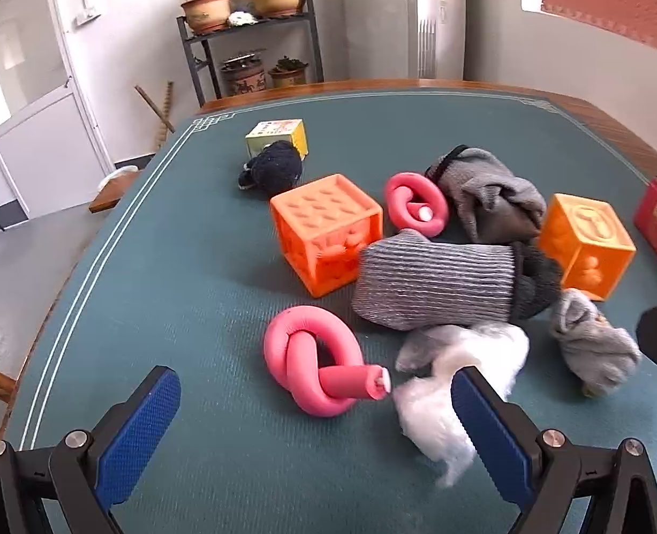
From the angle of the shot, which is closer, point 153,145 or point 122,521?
point 122,521

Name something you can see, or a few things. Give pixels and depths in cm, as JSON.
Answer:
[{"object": "teal-green mat", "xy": [214, 281], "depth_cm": 23.4}, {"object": "white fluffy wad", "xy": [444, 383], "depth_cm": 13.7}, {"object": "grey ribbed sock roll", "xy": [438, 283], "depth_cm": 15.8}]

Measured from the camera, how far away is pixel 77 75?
4.332 feet

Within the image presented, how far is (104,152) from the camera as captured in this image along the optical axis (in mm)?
1725

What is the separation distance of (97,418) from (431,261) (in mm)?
223

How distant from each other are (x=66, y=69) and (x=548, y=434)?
2.414 m

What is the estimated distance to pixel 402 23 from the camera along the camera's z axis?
3.245ft

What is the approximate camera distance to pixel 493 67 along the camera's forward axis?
3.460ft

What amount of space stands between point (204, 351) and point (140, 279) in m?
0.105

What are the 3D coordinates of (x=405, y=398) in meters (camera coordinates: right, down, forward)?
(0.036, 0.060, 0.140)

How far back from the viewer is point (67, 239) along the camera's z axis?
1.657 m

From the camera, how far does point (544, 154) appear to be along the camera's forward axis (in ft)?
1.124

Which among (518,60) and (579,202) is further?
(518,60)

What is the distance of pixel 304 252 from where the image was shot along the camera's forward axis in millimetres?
186

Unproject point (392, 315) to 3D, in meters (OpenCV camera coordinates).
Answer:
(0.034, 0.025, 0.170)

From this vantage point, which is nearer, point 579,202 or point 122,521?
point 122,521

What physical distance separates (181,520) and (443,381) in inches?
5.80

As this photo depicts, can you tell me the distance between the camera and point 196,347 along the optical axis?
19.3 cm
